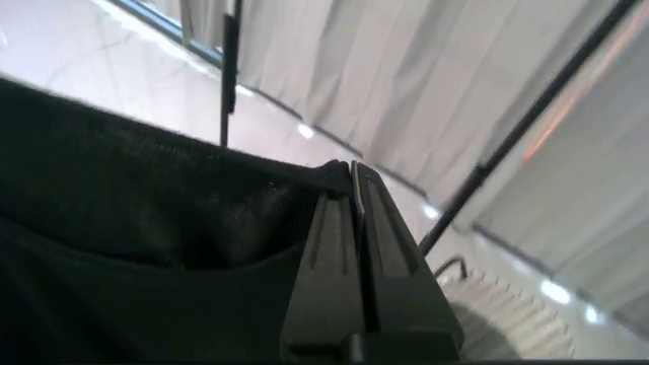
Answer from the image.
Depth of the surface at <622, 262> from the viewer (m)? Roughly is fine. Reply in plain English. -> The camera's distance to the surface at <622, 262> comes out to 1.3 m.
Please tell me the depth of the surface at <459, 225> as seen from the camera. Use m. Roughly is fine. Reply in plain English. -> The camera's distance to the surface at <459, 225> comes out to 1.5 m.
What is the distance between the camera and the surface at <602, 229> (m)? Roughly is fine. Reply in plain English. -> The z-distance from the camera to the surface at <602, 229> is 1.3 m.
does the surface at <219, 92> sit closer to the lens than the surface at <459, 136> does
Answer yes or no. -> No.
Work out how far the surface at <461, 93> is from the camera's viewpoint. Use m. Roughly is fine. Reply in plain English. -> Along the camera's viewing axis, the surface at <461, 93> is 1.4 m out.
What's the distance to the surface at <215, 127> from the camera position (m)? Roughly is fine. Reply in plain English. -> From the viewpoint of this photo, the surface at <215, 127> is 1.6 m away.
